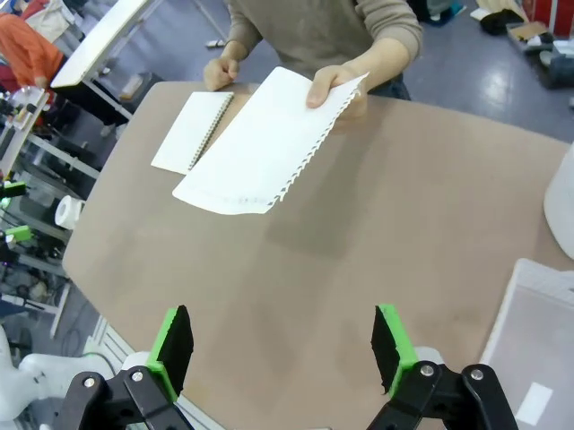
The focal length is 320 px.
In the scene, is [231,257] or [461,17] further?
[461,17]

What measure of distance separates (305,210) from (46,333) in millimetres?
2814

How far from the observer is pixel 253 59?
2.09 meters

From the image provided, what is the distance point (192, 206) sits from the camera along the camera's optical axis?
0.60 metres

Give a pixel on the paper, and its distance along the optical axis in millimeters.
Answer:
(267, 145), 332 millimeters

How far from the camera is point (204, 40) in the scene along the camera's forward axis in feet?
8.15

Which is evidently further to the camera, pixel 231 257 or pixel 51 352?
pixel 51 352

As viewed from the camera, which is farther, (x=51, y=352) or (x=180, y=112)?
(x=51, y=352)

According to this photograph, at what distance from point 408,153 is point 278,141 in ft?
0.76

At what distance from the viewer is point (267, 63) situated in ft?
6.62

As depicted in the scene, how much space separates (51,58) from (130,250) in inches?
78.72

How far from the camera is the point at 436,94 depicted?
1.45 meters

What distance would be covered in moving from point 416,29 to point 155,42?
3.38 meters

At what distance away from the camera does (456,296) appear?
367mm

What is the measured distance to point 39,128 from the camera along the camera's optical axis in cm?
262.7

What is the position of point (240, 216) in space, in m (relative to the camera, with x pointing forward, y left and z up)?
(0.547, 0.078, 0.010)

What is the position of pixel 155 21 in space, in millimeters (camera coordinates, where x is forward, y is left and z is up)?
(3278, 1628, 2488)

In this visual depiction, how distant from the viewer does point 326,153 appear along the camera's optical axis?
1.706 ft
